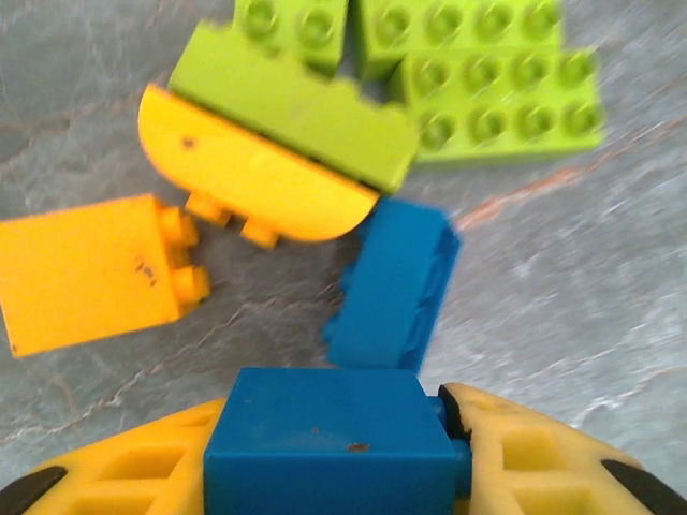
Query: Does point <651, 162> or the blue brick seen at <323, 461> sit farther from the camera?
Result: I think point <651, 162>.
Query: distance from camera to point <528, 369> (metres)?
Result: Roughly 0.150 m.
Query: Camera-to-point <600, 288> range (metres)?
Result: Point <600, 288> sits about 0.155 m away.
